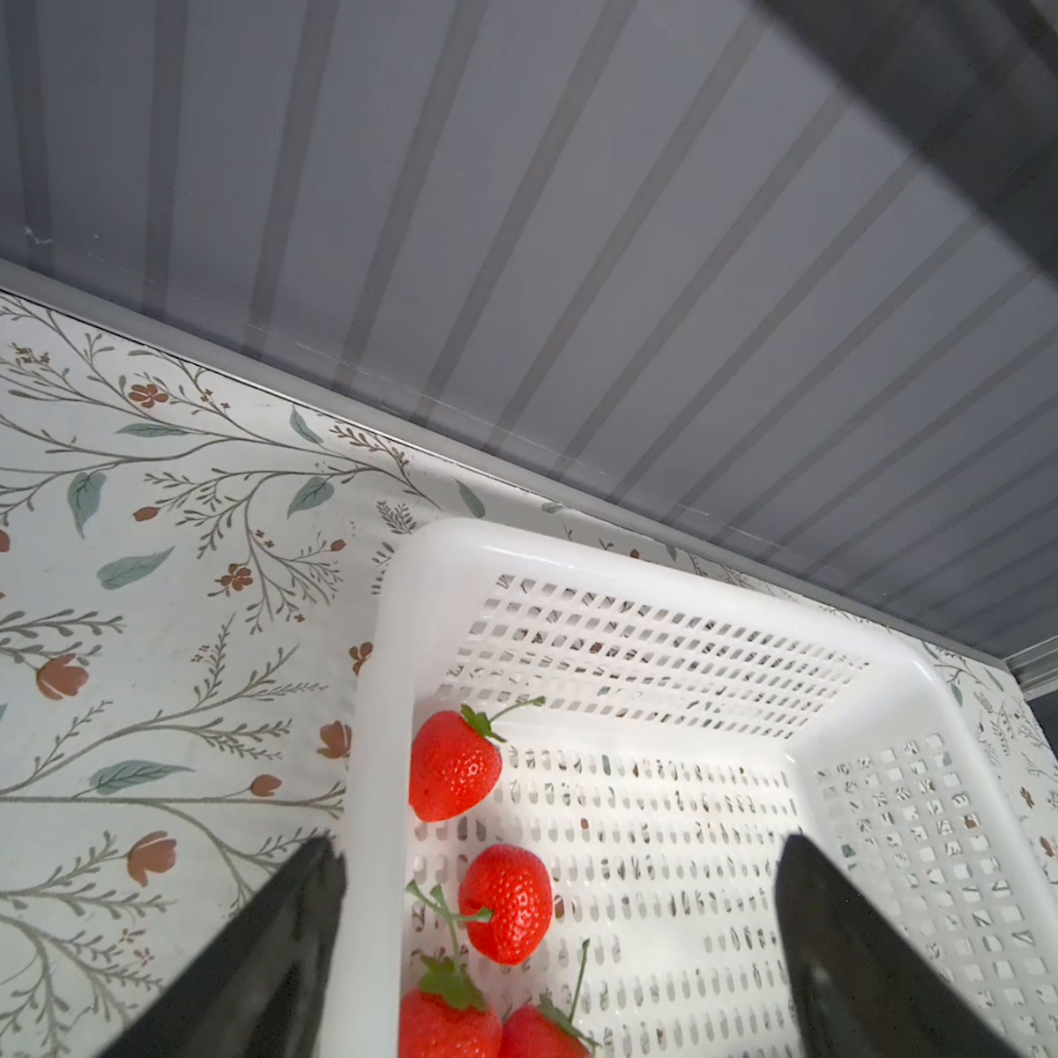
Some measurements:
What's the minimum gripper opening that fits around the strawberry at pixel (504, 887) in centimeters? 3.8 cm
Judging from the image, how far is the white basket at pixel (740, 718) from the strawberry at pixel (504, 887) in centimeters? 18.1 cm
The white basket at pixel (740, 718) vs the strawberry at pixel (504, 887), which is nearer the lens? the strawberry
